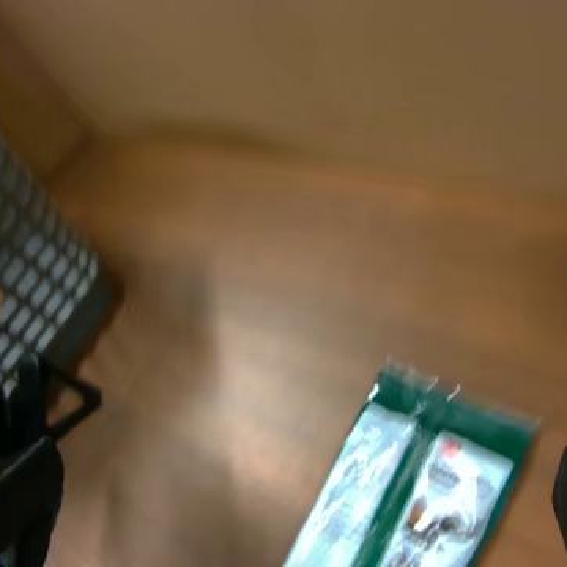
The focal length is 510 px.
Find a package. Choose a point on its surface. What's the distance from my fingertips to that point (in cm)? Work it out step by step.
Where the fingertips would meet: pixel (307, 469), depth ~ 9.5 cm
Package: pixel (410, 504), depth ~ 40.9 cm
Ahead = object depth - fingertip depth = 40.9 - 9.5 = 31.4 cm
Right of the fingertips ~ 8.2 cm
Down from the fingertips ~ 14.4 cm
Straight-line distance = sqrt(ahead**2 + right**2 + down**2) = sqrt(31.4**2 + 8.2**2 + 14.4**2) = 35.5 cm
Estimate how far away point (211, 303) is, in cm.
59.6
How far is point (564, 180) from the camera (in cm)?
51.2
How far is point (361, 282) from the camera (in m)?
0.546
